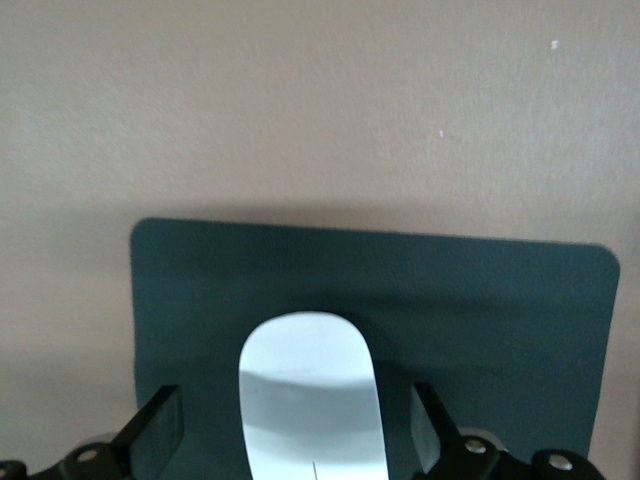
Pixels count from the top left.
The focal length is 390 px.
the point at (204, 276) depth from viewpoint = 17.5 cm
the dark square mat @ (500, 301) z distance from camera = 16.0 cm
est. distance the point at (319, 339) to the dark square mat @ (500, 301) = 7.6 cm
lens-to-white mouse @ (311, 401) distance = 15.7 cm
